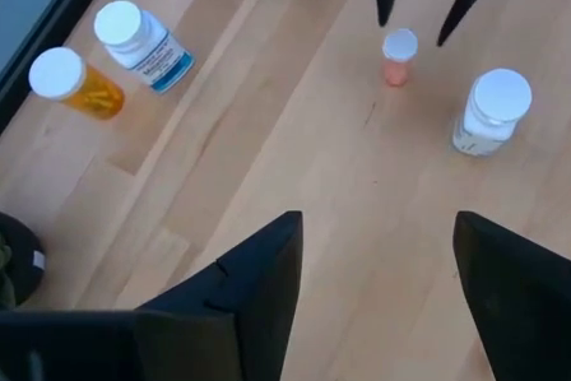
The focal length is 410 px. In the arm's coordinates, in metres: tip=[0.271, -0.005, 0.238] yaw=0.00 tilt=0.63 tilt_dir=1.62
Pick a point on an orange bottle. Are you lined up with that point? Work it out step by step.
Orange bottle: pixel (74, 82)
Spot straight below the gripper: (364, 268)
Error right in the image ≈ -0.235 m
Error up in the image ≈ 0.144 m
Image right, in the arm's axes = (cos(yaw), sin(yaw)) = (cos(0.00), sin(0.00)) = (1.000, 0.000)
Image up, in the arm's axes = (-sin(yaw), cos(yaw)) = (0.000, 1.000)
Move = error right · image right + error up · image up = -0.235 · (1.000, 0.000) + 0.144 · (0.000, 1.000) = (-0.235, 0.144) m
Goal = tip + move = (0.271, -0.005) + (-0.235, 0.144) = (0.036, 0.139) m
Distance to move = √((-0.235)² + 0.144²) = 0.276 m
Lined up (within 0.02 m)? 0.276 ≥ 0.02, so no
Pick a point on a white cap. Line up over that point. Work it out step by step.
White cap: pixel (399, 56)
Spot straight below the gripper: (364, 268)
Error right in the image ≈ 0.029 m
Error up in the image ≈ 0.158 m
Image right, in the arm's axes = (cos(yaw), sin(yaw)) = (cos(0.00), sin(0.00)) = (1.000, 0.000)
Image up, in the arm's axes = (-sin(yaw), cos(yaw)) = (0.000, 1.000)
Move = error right · image right + error up · image up = 0.029 · (1.000, 0.000) + 0.158 · (0.000, 1.000) = (0.029, 0.158) m
Goal = tip + move = (0.271, -0.005) + (0.029, 0.158) = (0.300, 0.153) m
Distance to move = √(0.029² + 0.158²) = 0.161 m
Lined up already (within 0.02 m)? 0.161 ≥ 0.02, so no
